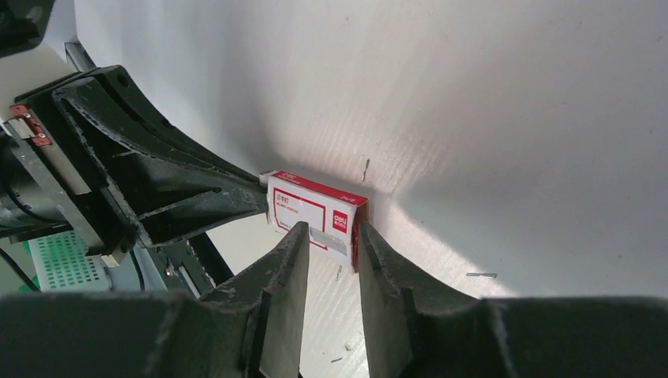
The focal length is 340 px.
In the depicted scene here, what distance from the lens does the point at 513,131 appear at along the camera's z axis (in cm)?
11.8

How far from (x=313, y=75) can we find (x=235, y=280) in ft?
0.417

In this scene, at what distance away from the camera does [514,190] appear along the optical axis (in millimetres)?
121

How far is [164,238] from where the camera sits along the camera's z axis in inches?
8.24

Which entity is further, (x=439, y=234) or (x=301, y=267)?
(x=439, y=234)

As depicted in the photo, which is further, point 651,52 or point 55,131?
point 55,131

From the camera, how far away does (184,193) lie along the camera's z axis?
204 millimetres

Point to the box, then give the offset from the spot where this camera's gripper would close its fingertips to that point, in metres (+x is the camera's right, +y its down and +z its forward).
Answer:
(317,211), offset (-0.009, -0.006, 0.028)

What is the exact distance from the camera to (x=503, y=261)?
13.0cm

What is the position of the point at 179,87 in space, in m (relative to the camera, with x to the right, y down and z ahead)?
(-0.138, -0.090, 0.295)

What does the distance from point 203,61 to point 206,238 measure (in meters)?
0.165

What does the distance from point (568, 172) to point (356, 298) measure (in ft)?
0.415

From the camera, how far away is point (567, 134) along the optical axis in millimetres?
107

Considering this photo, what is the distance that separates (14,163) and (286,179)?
0.469 feet

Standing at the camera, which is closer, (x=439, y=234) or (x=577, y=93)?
(x=577, y=93)

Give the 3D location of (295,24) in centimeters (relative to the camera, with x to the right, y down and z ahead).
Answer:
(-2.3, -8.9, 18.1)

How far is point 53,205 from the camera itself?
7.31 inches

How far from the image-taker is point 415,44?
0.136 m

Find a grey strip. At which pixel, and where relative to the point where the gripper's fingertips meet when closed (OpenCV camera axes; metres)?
(328, 241), offset (-0.002, 0.010, 0.027)
